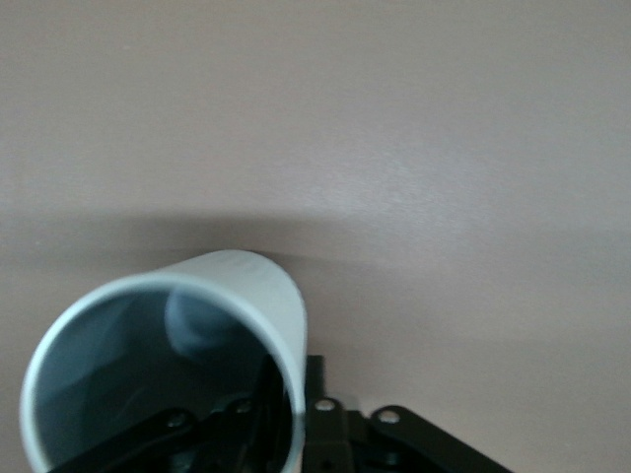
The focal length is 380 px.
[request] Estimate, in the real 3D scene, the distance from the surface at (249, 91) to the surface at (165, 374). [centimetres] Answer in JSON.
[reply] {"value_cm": 14.6}
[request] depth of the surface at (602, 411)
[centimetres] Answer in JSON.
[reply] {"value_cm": 20.6}
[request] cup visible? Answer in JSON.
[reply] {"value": true}
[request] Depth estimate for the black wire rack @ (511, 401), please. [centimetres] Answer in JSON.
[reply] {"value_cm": null}
